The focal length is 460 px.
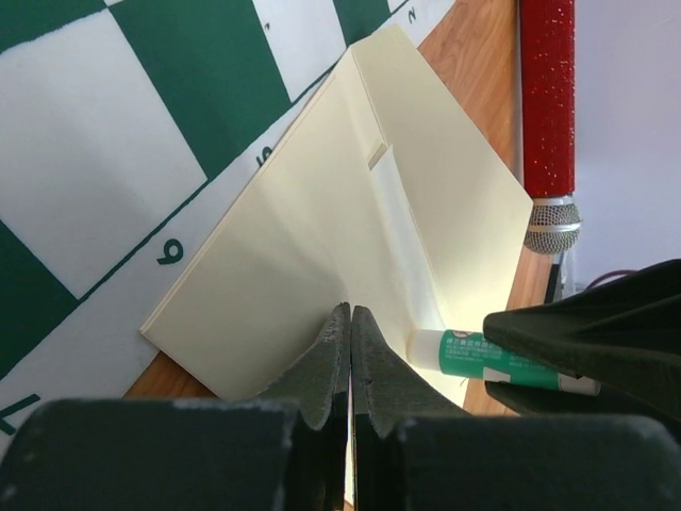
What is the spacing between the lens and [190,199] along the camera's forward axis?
0.328 feet

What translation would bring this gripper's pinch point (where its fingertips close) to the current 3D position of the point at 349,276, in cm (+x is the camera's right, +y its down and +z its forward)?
(0.0, -1.2, 0.8)

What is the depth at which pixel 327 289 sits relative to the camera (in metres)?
0.15

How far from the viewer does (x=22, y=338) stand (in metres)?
0.07

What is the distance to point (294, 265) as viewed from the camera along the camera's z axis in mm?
131

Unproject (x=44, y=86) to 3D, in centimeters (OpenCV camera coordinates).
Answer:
(-4.7, -2.7, 7.4)

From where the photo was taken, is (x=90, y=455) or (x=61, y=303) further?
(x=61, y=303)

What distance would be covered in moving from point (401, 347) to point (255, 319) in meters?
0.10

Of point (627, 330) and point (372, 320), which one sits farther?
point (627, 330)

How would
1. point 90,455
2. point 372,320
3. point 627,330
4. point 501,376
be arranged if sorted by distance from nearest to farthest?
point 90,455, point 372,320, point 627,330, point 501,376

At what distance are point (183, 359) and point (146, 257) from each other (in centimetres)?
2.4

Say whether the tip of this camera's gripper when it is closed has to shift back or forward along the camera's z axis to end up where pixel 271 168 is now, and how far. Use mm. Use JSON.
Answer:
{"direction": "back", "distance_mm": 28}

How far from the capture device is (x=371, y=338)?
0.11 metres

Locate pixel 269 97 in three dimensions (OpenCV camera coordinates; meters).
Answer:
(-0.018, -0.041, 0.119)

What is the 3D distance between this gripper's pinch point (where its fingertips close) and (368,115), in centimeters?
7.0

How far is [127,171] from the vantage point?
0.09 m

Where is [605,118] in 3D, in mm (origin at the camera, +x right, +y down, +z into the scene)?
(389, -200, 658)

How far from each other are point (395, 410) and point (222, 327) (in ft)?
0.17

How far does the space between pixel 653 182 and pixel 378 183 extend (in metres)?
0.71

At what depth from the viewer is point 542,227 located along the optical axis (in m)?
0.36

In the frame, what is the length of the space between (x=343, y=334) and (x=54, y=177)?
0.07 m

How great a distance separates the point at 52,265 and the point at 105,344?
1.8cm

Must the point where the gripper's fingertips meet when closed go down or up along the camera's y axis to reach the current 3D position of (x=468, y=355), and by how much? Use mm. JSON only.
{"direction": "down", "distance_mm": 21}

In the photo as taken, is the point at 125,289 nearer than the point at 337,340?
Yes

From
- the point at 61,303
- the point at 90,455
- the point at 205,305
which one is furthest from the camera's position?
the point at 205,305

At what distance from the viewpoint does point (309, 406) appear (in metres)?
0.07

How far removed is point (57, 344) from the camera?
79mm
